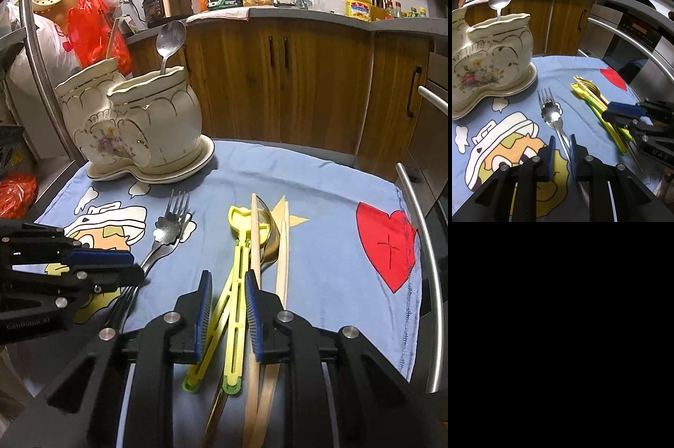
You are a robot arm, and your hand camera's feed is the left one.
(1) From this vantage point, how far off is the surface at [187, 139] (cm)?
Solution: around 19.4 centimeters
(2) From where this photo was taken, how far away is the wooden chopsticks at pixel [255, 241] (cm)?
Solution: around 15.0 centimeters
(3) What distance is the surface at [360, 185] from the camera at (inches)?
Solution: around 7.5 inches
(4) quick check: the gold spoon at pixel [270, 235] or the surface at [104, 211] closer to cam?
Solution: the gold spoon at pixel [270, 235]
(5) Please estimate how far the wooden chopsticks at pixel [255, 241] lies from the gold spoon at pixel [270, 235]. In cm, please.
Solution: around 1.6 centimeters
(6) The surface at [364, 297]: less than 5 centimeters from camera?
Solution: no
